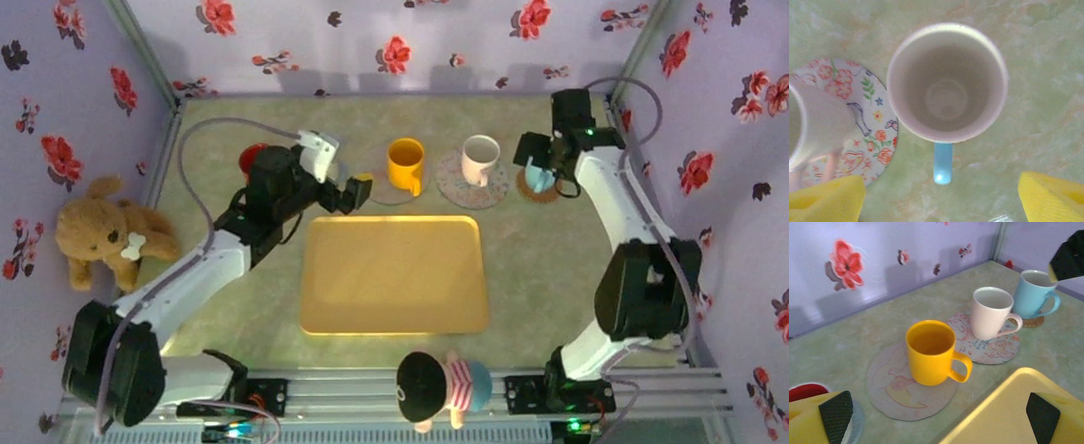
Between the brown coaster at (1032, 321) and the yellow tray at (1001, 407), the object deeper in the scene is the brown coaster.
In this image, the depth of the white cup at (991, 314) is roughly 35.2 cm.
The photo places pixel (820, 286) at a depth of 41.6 cm.
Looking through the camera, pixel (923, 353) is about 35.1 cm away.
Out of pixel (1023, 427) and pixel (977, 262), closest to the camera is pixel (1023, 427).
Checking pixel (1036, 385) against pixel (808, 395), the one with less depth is pixel (808, 395).
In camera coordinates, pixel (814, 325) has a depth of 45.3 cm.
